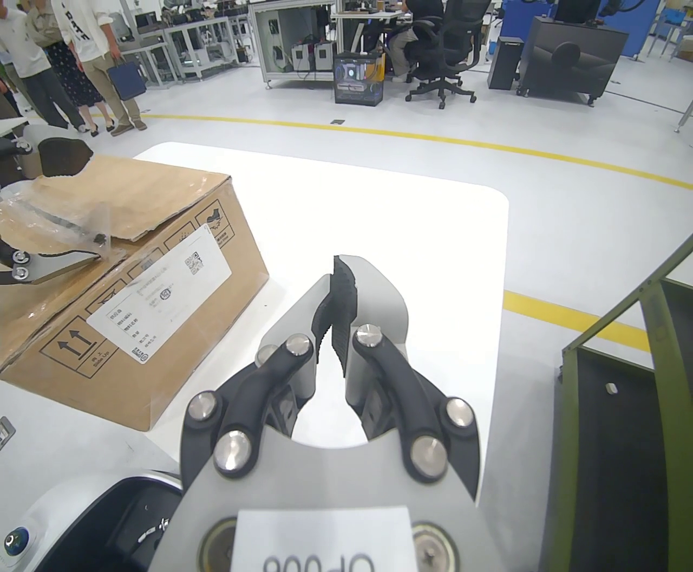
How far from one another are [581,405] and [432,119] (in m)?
2.389

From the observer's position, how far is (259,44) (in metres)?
2.891

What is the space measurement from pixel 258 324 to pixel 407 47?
364.4 centimetres

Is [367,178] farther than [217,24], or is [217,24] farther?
[217,24]

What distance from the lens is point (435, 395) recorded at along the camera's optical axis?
78mm

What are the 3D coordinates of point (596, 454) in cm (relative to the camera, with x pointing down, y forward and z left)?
(44.3, 58.7, -66.3)

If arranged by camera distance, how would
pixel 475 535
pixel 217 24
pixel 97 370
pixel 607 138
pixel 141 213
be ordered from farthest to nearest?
pixel 217 24
pixel 607 138
pixel 141 213
pixel 97 370
pixel 475 535

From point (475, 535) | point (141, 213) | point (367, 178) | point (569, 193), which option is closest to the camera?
point (475, 535)

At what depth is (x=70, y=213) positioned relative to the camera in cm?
25.4

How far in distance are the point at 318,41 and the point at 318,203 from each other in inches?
135.70

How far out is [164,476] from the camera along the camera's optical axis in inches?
20.60

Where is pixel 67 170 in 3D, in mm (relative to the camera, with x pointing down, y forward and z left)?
(-96, 214, 236)

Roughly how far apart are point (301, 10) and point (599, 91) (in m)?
3.277

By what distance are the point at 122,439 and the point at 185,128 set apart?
280.6cm

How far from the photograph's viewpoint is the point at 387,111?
2435mm

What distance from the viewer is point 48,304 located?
0.177 meters

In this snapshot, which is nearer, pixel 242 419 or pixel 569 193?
pixel 242 419

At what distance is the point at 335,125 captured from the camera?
90.27 inches

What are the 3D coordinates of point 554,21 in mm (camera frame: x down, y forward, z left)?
(-2383, 2068, -2036)

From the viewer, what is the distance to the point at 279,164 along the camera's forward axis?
2.054 ft

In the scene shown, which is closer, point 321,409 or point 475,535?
point 475,535

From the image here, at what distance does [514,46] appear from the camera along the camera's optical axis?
2420 mm

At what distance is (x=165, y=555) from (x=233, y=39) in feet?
19.267
